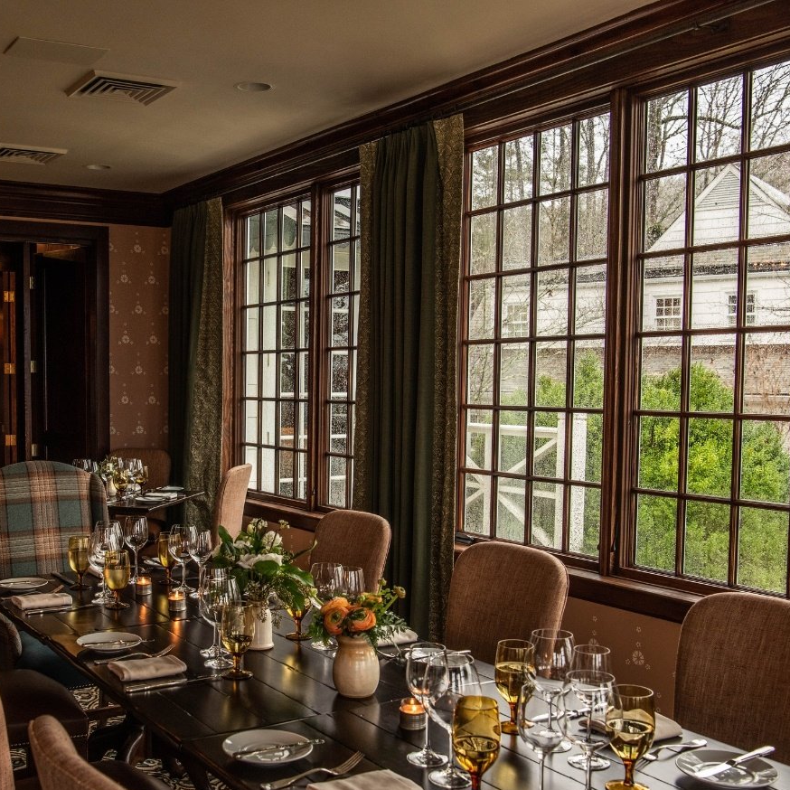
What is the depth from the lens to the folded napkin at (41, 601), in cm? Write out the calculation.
Edge pixels: (11, 603), (72, 598)
Actual span parallel to the image plane ≈ 19.4 cm
Span in pixels = √((72 − 11)² + (603 − 598)²) = 61 px
Focal length ≈ 960 px
Depth = focal length × actual span / span in pixels = 960 × 19.4 / 61 = 305.3 cm
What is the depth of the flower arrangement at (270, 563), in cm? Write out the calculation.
Edge pixels: (216, 548), (312, 547)
Actual span parallel to the image plane ≈ 24.7 cm
Span in pixels = √((312 − 216)² + (548 − 547)²) = 96 px
Depth = focal length × actual span / span in pixels = 960 × 24.7 / 96 = 247.0 cm
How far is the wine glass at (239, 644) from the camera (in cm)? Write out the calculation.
Edge pixels: (239, 600), (235, 680)
Actual span parallel to the image plane ≈ 18.7 cm
Span in pixels = √((239 − 235)² + (680 − 600)²) = 80 px
Depth = focal length × actual span / span in pixels = 960 × 18.7 / 80 = 224.4 cm
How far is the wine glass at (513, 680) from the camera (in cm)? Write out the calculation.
Edge pixels: (514, 639), (514, 735)
Actual span parallel to the image plane ≈ 18.0 cm
Span in pixels = 735 − 639 = 96 px
Depth = focal length × actual span / span in pixels = 960 × 18.0 / 96 = 180.0 cm
